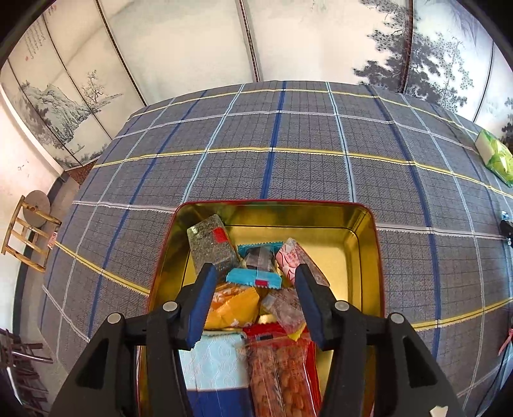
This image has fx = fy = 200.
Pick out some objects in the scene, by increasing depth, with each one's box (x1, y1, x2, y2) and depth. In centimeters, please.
- clear wrapped snack: [261, 287, 306, 340], 13.4 cm
- orange snack packet: [204, 282, 259, 330], 13.8 cm
- pink wrapped candy: [276, 238, 330, 287], 15.3 cm
- gold metal tin: [138, 200, 384, 416], 18.6 cm

